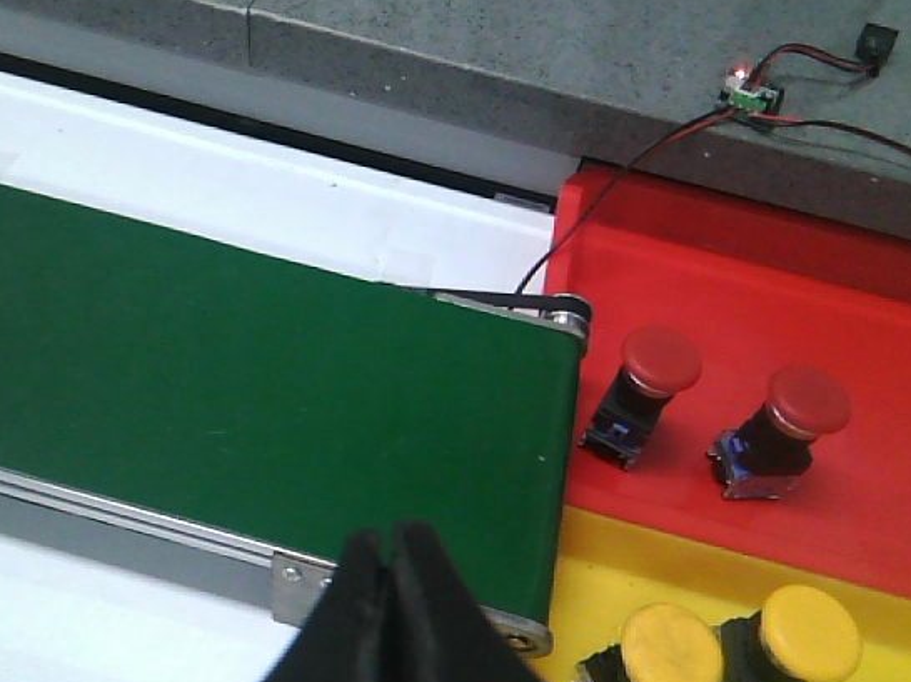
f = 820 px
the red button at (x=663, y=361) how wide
3.6 cm

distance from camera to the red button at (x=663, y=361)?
38.8 cm

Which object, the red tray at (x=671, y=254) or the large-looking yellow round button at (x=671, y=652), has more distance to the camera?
the red tray

